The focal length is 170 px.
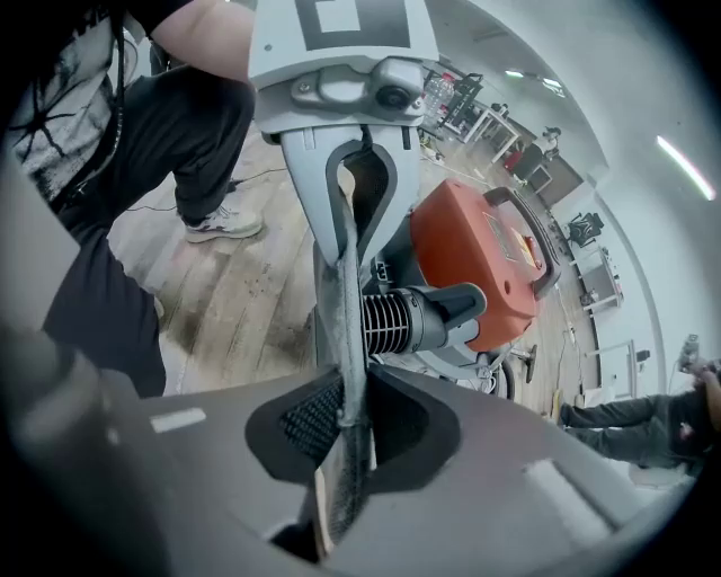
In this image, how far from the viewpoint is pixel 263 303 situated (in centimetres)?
41.9

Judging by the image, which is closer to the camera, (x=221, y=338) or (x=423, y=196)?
(x=221, y=338)

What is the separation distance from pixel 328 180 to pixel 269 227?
0.505 metres

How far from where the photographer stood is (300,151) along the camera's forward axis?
3.50 inches

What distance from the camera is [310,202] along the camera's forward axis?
105 mm

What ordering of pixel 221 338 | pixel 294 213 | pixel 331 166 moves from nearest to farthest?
pixel 331 166 → pixel 221 338 → pixel 294 213

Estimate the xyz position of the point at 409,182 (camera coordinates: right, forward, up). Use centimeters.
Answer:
(3.6, 11.5, 7.7)

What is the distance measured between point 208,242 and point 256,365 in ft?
1.304

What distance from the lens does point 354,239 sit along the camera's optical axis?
0.441 ft

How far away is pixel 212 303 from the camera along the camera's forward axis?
369 millimetres

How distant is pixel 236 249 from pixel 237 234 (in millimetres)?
45

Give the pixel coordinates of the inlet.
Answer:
[411, 319]

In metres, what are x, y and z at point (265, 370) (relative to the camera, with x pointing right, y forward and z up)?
(-0.243, 0.365, -0.216)

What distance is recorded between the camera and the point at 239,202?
1.627ft

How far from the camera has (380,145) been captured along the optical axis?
0.320ft

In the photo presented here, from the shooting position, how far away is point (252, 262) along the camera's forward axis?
0.447 metres

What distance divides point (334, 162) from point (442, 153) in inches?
68.72

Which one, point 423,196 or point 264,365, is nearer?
point 264,365

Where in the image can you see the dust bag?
(341,338)
